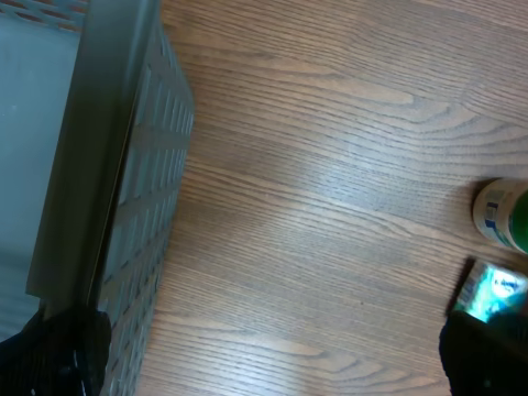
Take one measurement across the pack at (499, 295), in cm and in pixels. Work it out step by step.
Actual span ≈ 6.2 cm
Edge pixels: (464, 283), (522, 304)
Span in pixels = √((522 - 464)² + (304 - 283)²) = 62 px
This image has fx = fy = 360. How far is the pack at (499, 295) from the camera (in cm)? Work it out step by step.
Distance from the camera = focal length × actual span / span in pixels = 360 × 6.2 / 62 = 36.0 cm
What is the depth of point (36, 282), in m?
0.101
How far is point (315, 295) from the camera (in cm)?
38.5
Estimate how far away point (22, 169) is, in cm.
35.7
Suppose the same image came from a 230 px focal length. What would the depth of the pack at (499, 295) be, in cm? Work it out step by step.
Distance from the camera = focal length × actual span / span in pixels = 230 × 6.2 / 62 = 23.0 cm
